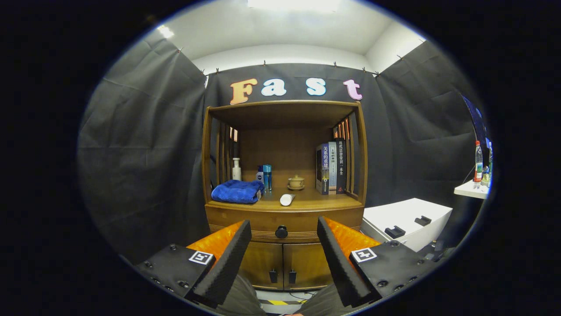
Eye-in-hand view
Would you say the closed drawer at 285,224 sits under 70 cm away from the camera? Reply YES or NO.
YES
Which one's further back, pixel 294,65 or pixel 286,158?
pixel 294,65
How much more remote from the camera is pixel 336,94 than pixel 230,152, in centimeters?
58.7
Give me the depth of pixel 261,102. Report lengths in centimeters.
46.6
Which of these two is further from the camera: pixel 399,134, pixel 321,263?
pixel 399,134
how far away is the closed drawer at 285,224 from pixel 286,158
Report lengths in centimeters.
46.5
